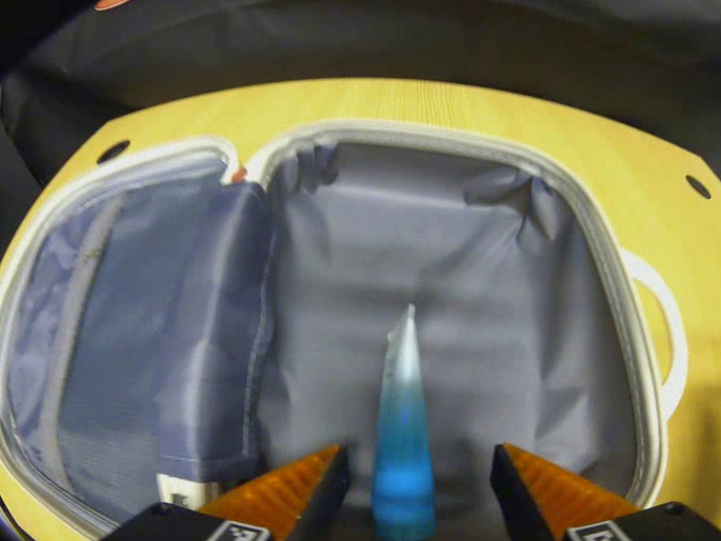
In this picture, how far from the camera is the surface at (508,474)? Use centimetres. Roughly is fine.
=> 10
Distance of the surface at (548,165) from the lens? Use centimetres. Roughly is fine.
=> 20
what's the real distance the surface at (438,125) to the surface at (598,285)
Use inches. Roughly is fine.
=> 11
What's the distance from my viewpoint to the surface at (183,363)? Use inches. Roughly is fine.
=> 5
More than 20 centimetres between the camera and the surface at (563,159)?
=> Yes.
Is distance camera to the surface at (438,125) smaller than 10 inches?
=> No.
